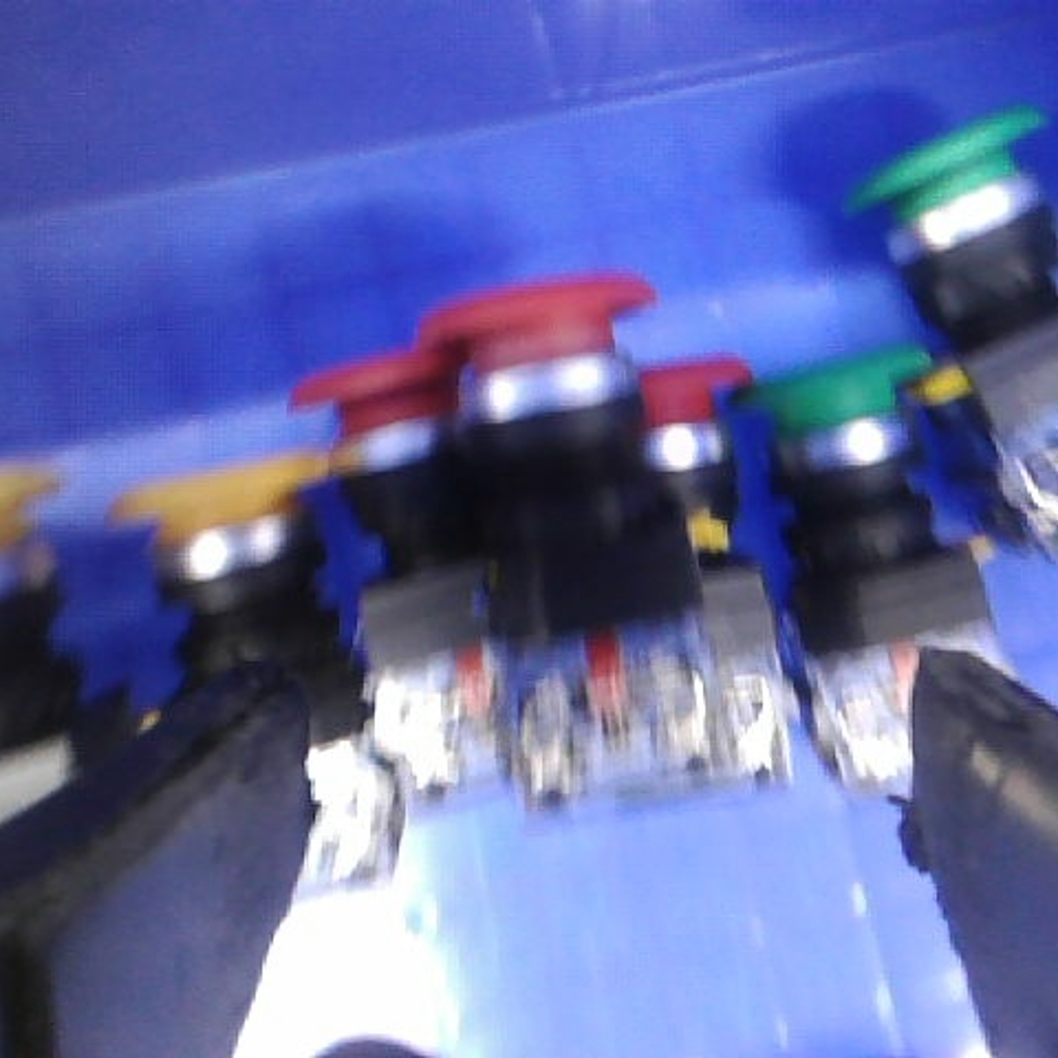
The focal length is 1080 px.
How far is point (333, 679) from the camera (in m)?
0.189
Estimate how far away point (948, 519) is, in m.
0.220
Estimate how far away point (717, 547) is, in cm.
19.7
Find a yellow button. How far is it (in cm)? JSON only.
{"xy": [188, 505], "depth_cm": 17.8}
